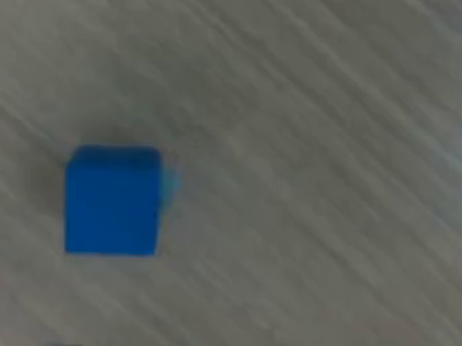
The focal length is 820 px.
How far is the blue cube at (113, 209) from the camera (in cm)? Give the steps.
True span ≈ 3.2 cm
Endpoints: (112, 253), (115, 147)
Span in the image = sqrt((115 - 112)^2 + (253 - 147)^2) = 106 px
Depth = focal length * true span / span in the image = 820 * 3.2 / 106 = 24.8 cm
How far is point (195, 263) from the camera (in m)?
0.257
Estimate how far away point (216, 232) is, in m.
0.255
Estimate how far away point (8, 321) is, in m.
0.264
